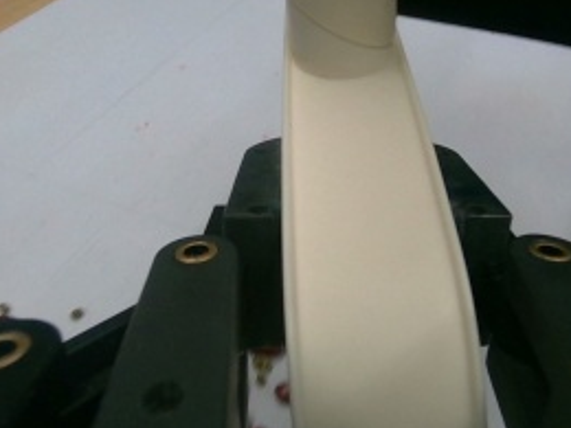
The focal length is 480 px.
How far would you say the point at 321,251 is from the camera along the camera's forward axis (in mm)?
69

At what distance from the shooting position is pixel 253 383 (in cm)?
19.9

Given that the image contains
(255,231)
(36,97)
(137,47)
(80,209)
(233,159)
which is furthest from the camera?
(137,47)

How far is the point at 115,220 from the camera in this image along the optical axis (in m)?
0.264

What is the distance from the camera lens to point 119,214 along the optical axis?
0.268 m

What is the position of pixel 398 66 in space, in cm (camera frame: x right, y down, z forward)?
(2.1, -2.8, 8.8)

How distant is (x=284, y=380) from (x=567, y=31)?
21.58 inches

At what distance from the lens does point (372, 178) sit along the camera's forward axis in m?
0.075

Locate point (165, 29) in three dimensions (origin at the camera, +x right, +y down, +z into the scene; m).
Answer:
(-0.101, -0.157, 0.412)

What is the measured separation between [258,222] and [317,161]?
0.015 m

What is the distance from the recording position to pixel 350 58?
8.6 cm

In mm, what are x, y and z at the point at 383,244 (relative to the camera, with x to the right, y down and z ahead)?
(14, 5, 69)

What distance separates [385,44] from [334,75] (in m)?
0.011

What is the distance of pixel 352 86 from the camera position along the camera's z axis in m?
0.086

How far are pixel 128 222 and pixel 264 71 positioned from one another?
0.541ft

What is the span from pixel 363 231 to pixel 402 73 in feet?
0.114

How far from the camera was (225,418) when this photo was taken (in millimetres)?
50

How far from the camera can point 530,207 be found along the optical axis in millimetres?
260

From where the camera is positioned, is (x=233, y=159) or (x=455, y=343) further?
(x=233, y=159)

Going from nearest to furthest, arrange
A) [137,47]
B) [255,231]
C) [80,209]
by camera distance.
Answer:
1. [255,231]
2. [80,209]
3. [137,47]

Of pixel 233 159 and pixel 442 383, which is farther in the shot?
pixel 233 159

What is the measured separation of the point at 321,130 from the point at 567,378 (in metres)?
0.051

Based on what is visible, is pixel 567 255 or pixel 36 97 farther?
pixel 36 97
